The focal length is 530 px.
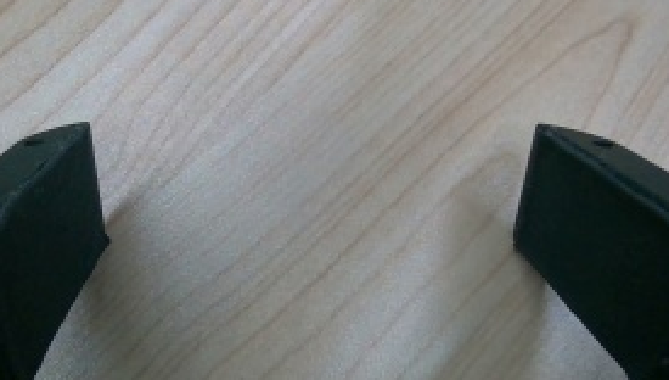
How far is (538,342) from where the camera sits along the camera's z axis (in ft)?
0.32

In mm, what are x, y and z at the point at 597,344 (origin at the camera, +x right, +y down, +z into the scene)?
(46, 27, 100)

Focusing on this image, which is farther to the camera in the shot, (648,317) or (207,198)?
(207,198)

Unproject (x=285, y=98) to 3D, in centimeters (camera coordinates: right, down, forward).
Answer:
(-1.1, -1.9, 11.1)

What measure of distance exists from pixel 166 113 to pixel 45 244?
0.176 feet

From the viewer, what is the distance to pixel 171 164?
10.3 cm

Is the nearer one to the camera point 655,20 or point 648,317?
point 648,317

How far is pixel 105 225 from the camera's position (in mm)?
97

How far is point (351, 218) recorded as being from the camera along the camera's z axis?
0.339 ft

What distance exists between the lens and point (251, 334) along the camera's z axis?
0.09 m

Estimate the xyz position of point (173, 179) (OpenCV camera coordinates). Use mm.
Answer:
(-32, -2, 102)

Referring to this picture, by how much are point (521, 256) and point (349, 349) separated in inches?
1.48

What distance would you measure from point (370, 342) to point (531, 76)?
6.9 centimetres

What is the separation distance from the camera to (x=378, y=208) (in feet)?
0.34

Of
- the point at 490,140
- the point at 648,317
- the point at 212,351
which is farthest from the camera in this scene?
the point at 490,140

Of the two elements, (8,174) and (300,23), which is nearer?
(8,174)

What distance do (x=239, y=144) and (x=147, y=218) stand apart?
2.3 centimetres

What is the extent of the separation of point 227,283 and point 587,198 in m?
0.06

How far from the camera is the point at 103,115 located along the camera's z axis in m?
0.10

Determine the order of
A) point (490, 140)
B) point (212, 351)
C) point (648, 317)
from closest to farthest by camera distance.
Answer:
point (648, 317) < point (212, 351) < point (490, 140)

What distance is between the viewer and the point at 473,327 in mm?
98

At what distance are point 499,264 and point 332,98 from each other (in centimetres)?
4.7

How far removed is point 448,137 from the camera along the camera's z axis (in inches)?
4.43
